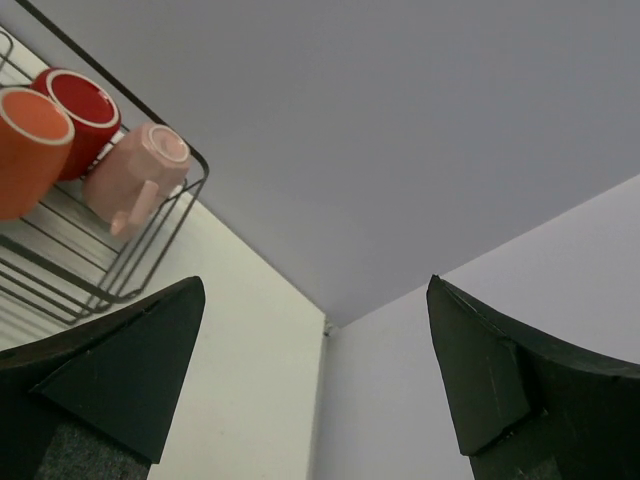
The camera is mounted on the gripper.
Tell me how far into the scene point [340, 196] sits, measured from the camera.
60.7 cm
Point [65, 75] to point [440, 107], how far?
42.9 cm
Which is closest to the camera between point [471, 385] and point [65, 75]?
point [471, 385]
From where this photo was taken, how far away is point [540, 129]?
51.6 cm
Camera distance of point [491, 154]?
54.3 cm
